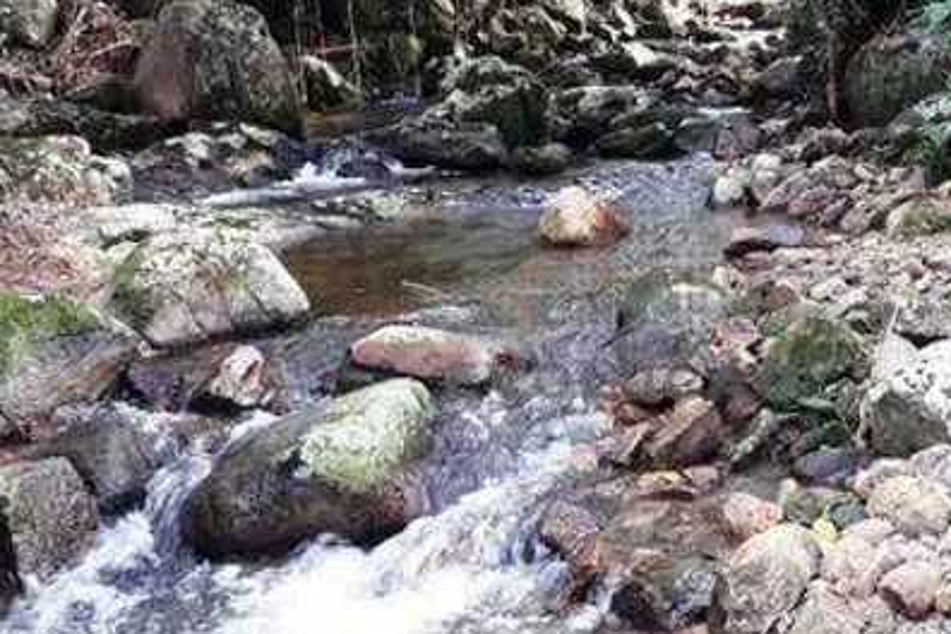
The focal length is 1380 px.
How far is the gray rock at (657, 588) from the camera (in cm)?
421.1
